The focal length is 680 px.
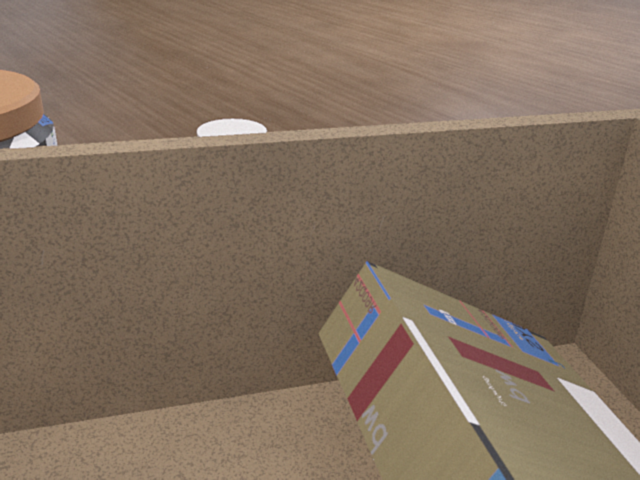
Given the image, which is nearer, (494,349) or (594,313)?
(494,349)

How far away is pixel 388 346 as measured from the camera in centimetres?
21.8

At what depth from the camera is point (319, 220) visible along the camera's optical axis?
0.264 m

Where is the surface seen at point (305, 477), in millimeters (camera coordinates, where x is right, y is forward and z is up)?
(-6, 259, -91)

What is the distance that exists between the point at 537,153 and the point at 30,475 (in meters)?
0.234

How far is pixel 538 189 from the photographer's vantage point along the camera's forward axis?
0.285 metres

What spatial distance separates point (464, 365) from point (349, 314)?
0.050 meters

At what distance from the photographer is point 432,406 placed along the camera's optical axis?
191 mm

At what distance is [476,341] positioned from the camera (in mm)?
237

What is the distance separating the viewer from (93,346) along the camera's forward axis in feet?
0.868

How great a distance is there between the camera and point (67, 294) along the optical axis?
25.1 cm

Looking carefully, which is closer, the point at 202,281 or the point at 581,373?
the point at 202,281

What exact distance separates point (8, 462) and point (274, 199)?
0.472 ft

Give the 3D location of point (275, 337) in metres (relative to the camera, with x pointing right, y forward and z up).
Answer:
(-0.019, 0.286, -0.041)

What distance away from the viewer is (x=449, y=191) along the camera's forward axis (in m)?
0.274

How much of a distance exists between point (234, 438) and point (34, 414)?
81 mm

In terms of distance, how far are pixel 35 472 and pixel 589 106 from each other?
0.616 m

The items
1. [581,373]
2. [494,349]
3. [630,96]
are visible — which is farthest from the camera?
[630,96]

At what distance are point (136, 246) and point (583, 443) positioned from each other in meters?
0.165

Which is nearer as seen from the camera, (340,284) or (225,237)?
(225,237)

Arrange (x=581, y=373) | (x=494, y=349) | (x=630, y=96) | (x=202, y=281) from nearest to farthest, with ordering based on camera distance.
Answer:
(x=494, y=349) → (x=202, y=281) → (x=581, y=373) → (x=630, y=96)

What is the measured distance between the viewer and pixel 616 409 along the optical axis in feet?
0.975

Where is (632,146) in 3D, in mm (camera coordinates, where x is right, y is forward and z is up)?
(131, 284, 39)
